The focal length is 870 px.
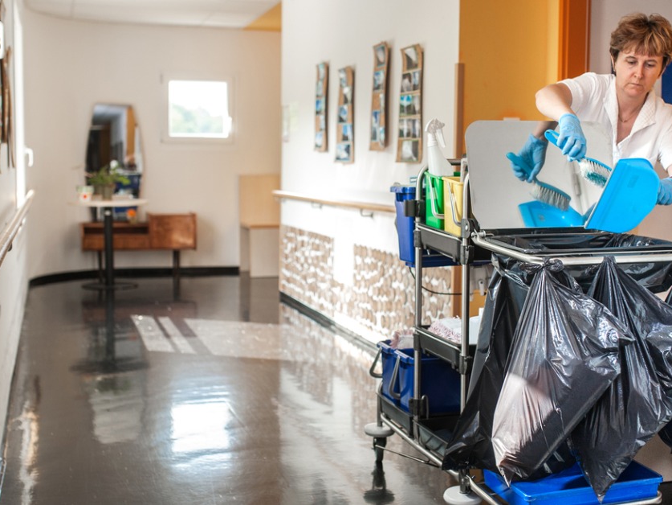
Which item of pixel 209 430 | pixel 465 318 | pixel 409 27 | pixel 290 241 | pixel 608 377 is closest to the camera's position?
pixel 608 377

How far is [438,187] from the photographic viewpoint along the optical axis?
322cm

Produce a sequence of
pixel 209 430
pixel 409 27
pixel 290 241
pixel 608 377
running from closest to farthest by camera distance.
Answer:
pixel 608 377 < pixel 209 430 < pixel 409 27 < pixel 290 241

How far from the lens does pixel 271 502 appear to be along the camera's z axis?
3131 mm

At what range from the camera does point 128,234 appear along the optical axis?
30.8 ft

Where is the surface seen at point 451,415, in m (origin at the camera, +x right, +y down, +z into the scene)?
(0.46, 0.64, 3.41)

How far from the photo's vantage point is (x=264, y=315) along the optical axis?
714cm

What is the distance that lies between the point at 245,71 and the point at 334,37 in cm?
352

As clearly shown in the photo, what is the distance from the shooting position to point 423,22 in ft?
16.5

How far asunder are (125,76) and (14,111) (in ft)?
12.5

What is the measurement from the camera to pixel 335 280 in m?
6.71

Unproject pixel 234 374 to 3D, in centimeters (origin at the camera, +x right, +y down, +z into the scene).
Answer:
(-59, 71, 508)

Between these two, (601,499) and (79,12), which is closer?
(601,499)

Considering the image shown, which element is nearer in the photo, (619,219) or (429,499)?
(619,219)

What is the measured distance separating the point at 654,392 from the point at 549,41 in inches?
108

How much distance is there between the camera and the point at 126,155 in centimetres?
961

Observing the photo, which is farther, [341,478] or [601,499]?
[341,478]

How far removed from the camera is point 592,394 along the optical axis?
2278 mm

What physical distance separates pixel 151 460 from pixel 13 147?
108 inches

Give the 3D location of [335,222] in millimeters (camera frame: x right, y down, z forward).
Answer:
(-5, -232, 6663)

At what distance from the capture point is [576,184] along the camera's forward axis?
2948 millimetres

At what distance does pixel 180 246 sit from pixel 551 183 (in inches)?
275

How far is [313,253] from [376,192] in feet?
5.04
